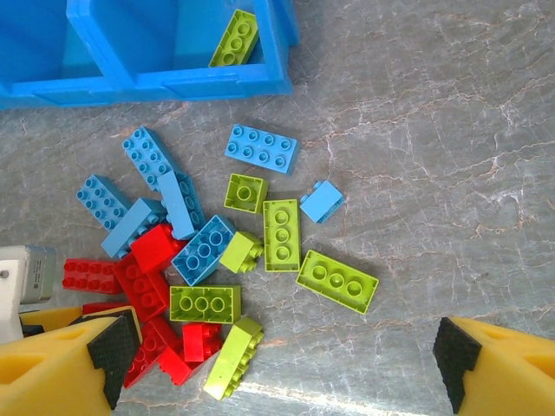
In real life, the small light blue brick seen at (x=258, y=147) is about 6.7 cm long.
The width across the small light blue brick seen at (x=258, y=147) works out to 3.1 cm.
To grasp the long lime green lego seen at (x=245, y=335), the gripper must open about 2.6 cm.
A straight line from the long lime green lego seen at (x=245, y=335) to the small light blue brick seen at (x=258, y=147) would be 16.5 cm long.
